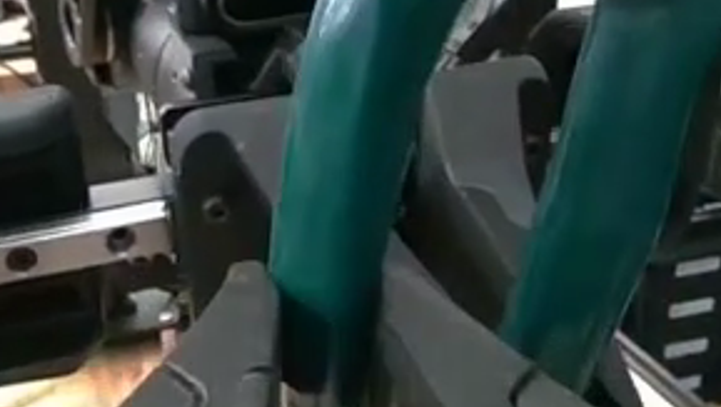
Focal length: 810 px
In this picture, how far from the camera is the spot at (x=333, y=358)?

10 cm

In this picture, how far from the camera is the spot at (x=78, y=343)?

16 cm

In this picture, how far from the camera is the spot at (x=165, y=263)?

16 cm

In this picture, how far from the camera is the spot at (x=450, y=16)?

9 cm

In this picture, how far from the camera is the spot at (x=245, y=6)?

17 cm

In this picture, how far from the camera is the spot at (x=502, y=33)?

65 cm

